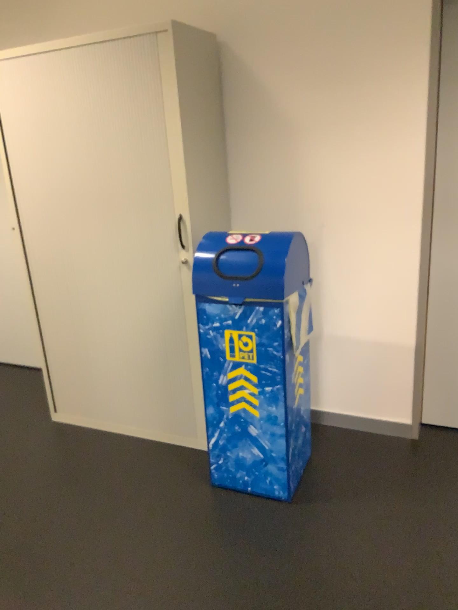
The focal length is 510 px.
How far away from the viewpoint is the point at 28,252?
261cm

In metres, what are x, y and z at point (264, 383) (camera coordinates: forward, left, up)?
(1.99, -0.14, -0.33)

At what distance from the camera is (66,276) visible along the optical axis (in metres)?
2.56

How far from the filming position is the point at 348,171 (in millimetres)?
2266

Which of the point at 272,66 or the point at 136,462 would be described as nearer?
the point at 272,66

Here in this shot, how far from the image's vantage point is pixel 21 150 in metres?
2.45

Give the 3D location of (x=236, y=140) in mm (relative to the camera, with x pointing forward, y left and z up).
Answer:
(2424, -39, 748)

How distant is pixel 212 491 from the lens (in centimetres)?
221

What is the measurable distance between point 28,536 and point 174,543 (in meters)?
0.59

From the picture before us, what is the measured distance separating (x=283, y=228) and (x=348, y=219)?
1.01ft

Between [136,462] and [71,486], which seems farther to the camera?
[136,462]

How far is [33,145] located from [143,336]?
3.39ft

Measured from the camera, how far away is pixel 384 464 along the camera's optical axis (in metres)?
2.31

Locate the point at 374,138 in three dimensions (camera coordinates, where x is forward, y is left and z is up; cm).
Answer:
(219, -63, 68)

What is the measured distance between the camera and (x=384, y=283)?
2359 mm

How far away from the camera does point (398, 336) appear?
2.41 meters

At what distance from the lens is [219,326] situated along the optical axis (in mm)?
2004

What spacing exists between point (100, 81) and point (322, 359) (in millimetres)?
1650

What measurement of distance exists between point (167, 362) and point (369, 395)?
1.02m

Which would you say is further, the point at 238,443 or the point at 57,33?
the point at 57,33

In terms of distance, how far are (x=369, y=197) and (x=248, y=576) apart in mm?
1595

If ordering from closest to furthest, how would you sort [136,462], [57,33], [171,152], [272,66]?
1. [171,152]
2. [272,66]
3. [136,462]
4. [57,33]

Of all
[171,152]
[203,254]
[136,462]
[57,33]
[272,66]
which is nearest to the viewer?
[203,254]
